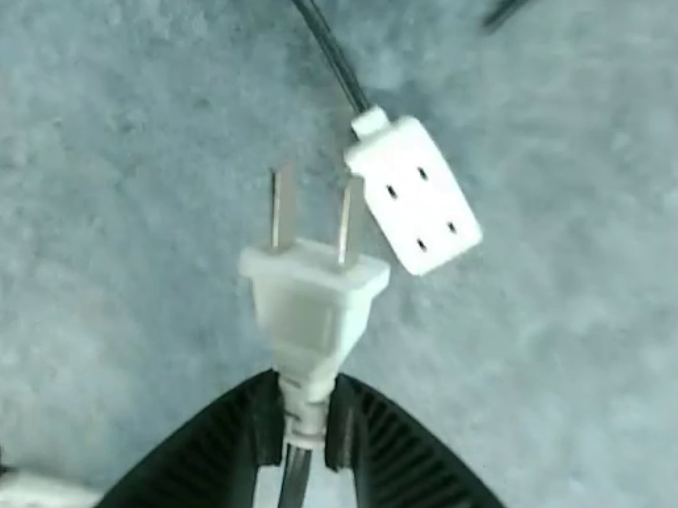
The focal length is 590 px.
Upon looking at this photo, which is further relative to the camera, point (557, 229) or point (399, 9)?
point (557, 229)

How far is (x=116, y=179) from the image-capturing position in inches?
8.23

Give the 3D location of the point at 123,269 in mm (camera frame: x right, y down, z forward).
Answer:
(-78, 6, 217)

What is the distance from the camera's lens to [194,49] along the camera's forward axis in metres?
0.200

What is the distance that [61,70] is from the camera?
0.650 ft

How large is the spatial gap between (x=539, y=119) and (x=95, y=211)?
0.528 ft

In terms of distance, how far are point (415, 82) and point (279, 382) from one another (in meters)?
0.127

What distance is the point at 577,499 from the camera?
10.22 inches

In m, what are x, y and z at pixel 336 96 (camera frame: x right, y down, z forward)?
(-0.001, -0.054, 0.208)

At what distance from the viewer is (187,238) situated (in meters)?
0.217

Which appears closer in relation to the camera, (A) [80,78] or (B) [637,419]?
(A) [80,78]

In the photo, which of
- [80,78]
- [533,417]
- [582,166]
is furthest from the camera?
[533,417]

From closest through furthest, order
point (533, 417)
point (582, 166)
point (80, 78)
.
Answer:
point (80, 78) < point (582, 166) < point (533, 417)

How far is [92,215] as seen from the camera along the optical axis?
0.211 metres

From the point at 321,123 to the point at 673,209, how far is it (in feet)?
0.457

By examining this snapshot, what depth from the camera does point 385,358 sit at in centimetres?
23.5

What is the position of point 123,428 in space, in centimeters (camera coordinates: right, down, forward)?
(-8.5, 6.9, 23.3)

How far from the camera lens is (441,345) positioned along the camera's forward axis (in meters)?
0.236

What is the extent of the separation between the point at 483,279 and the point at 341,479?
10.3cm

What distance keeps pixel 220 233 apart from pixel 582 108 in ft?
0.454

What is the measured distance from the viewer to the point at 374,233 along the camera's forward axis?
0.222 meters

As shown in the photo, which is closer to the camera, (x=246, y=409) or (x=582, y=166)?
(x=246, y=409)

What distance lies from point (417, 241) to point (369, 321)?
0.043m
